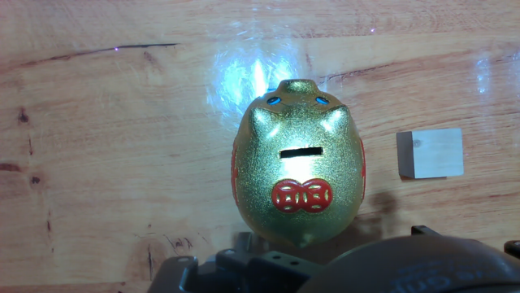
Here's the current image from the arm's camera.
**Question:** Starting at the shiny golden piggy bank and applying the offset to the small pale wooden cube at <431, 153> twice, on which side of the small pale wooden cube at <431, 153> do you land, right or left?
**Answer:** Right

**Question:** If the two vertical halves of the frame changed places, would the small pale wooden cube at <431, 153> be found to the left of the centre line?
**Answer:** Yes

**Question:** Suppose the small pale wooden cube at <431, 153> gets the label 'larger item' and the shiny golden piggy bank gets 'smaller item'. Is that labeling mistaken?
**Answer:** Yes

**Question:** Comparing the shiny golden piggy bank with the small pale wooden cube at <431, 153>, is it an error to call the shiny golden piggy bank the larger one?
**Answer:** No

